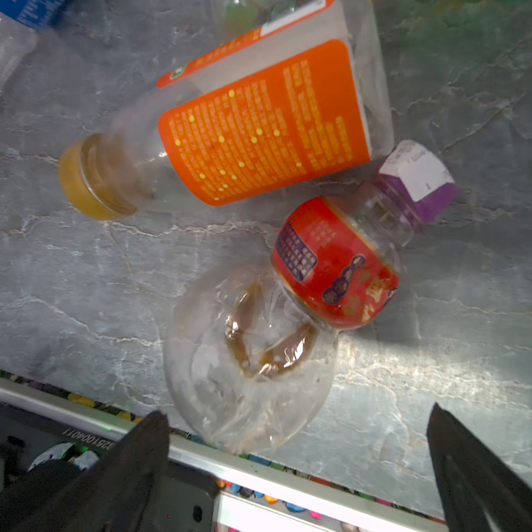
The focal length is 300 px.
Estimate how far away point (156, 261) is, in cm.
18.8
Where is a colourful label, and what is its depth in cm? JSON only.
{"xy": [342, 279], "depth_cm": 11.0}
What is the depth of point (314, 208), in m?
0.120
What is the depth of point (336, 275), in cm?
11.0
